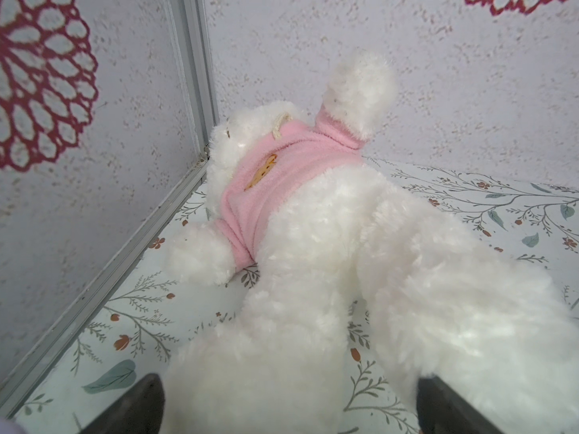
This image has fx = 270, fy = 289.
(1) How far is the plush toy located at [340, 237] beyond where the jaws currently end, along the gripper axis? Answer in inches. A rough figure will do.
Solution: roughly 3 in
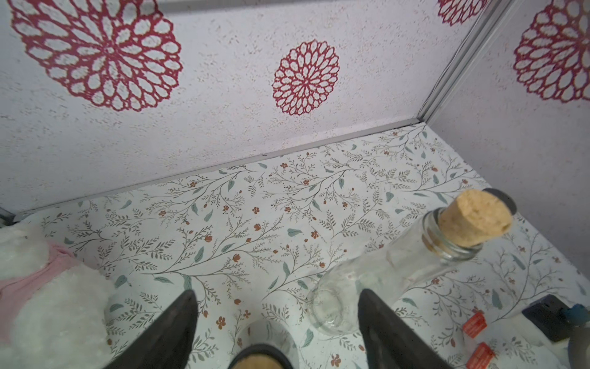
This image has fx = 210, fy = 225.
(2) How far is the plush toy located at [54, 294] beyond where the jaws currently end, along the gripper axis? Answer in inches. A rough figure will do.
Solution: roughly 5 in
